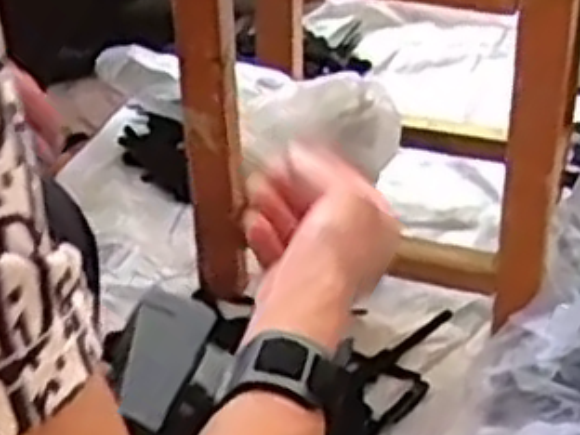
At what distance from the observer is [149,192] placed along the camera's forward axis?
1.159m

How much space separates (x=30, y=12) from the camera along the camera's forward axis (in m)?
1.279

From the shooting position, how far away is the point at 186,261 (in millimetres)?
1084

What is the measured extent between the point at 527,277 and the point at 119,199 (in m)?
0.433

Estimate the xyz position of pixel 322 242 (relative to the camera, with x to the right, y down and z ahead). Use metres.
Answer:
(0.015, 0.011, 0.518)

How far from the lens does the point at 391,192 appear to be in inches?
47.52

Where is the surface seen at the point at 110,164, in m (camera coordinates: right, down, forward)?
(-0.187, -0.056, 1.207)

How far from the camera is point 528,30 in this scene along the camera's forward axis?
0.808m

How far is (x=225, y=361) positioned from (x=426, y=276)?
0.537 metres

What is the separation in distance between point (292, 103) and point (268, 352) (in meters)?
0.545

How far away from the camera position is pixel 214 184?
3.221 feet

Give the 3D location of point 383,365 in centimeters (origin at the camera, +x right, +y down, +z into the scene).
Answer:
(8.1, 12.7, 99.2)

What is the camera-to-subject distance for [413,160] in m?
1.179

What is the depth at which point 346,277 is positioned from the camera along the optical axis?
50.3 centimetres

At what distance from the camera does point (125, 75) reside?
101.8 centimetres
